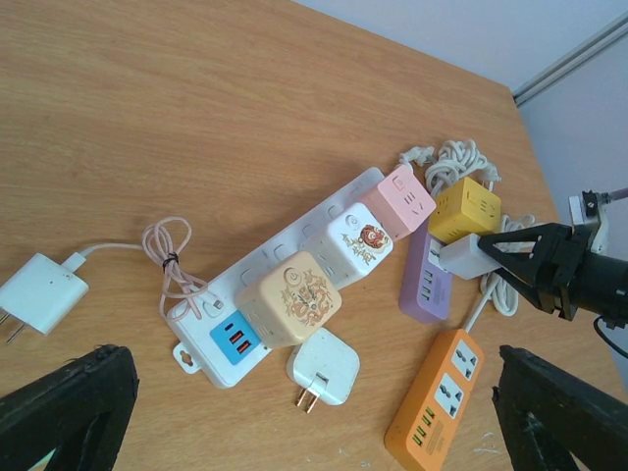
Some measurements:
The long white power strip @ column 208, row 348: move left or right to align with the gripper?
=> right
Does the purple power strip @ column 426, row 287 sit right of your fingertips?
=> yes
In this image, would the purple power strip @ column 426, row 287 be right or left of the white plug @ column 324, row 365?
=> right
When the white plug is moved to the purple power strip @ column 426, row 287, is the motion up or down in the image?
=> up
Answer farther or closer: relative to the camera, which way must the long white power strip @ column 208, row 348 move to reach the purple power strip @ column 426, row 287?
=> farther
